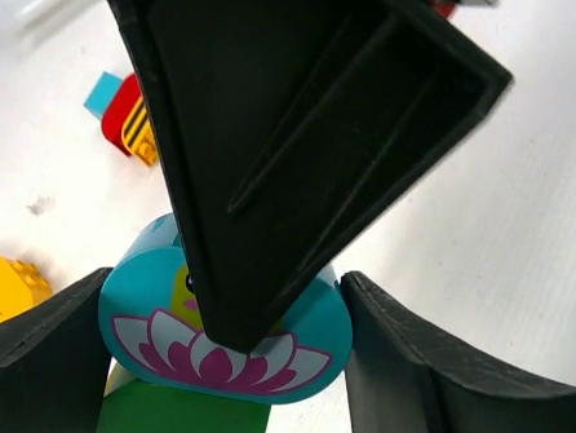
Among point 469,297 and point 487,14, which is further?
point 487,14

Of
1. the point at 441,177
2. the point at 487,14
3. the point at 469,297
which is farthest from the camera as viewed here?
the point at 487,14

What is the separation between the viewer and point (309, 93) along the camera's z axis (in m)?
0.10

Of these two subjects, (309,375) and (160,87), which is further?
(309,375)

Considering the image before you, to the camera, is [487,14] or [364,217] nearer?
[364,217]

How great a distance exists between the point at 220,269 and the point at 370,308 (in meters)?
0.04

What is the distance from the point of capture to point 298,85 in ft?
0.31

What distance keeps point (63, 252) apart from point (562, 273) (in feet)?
1.14

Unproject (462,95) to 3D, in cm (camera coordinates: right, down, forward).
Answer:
(3.0, -2.1, 9.1)

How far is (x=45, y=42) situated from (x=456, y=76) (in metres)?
0.43

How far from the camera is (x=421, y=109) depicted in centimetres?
9.6

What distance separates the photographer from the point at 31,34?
429 mm

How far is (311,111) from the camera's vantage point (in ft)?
0.31

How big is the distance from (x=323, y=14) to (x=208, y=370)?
0.280ft

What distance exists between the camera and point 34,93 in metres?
0.41

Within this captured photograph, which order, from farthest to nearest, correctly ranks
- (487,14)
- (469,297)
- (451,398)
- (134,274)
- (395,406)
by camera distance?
(487,14)
(469,297)
(134,274)
(395,406)
(451,398)

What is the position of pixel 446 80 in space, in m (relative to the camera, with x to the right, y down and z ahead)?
(0.028, -0.024, 0.093)

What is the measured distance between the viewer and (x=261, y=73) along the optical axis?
0.09 m

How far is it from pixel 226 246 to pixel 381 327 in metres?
0.04

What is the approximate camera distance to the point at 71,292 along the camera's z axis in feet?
0.39

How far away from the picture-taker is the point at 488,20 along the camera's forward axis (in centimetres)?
38.4

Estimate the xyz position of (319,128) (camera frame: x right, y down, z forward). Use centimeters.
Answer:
(0.6, -1.7, 9.7)

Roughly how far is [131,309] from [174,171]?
4.3cm
